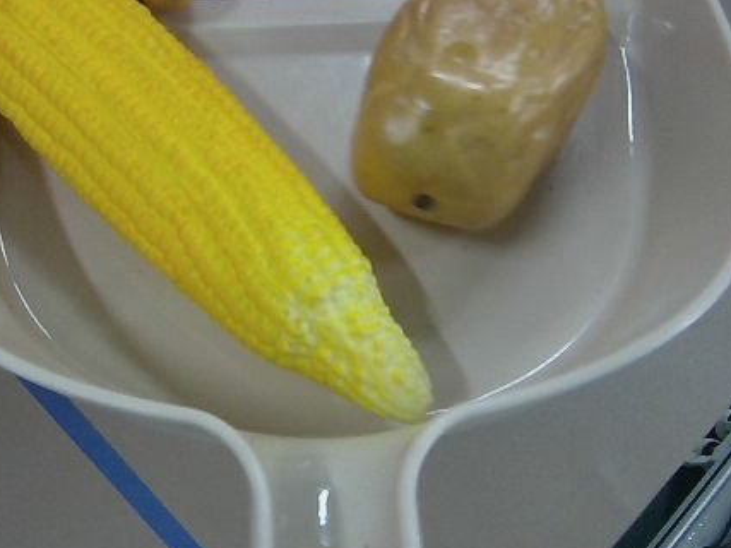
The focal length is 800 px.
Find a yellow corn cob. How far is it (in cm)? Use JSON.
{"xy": [129, 115], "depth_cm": 18.1}
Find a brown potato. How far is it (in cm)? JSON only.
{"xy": [487, 62], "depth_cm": 18.1}
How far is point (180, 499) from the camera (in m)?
0.345
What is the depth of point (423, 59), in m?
0.186
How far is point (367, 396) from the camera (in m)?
0.158
